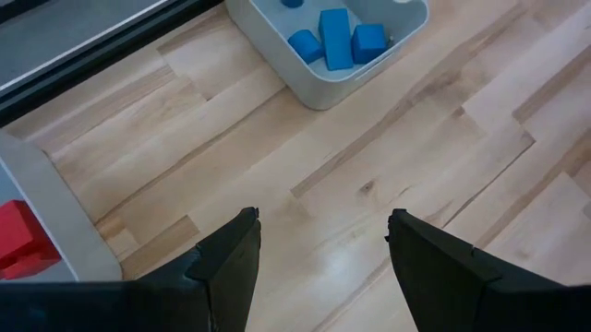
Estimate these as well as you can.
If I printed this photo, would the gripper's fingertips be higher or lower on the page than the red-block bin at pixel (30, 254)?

higher

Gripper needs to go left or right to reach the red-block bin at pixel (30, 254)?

left

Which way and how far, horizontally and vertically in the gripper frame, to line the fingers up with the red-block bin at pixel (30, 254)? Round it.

24 centimetres left, 10 centimetres down

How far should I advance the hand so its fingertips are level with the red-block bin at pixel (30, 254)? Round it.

around 11 centimetres

